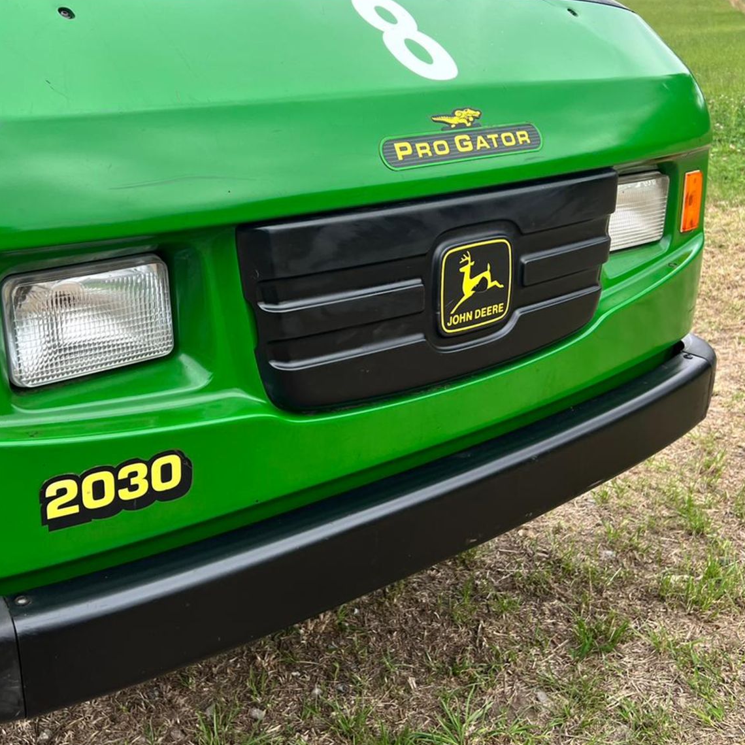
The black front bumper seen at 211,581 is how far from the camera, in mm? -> 1307
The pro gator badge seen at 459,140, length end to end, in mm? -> 182
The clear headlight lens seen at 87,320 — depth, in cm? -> 127.7
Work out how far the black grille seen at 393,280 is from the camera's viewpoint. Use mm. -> 1419
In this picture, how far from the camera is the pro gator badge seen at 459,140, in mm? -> 1457
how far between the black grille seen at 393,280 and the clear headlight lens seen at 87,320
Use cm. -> 35.4
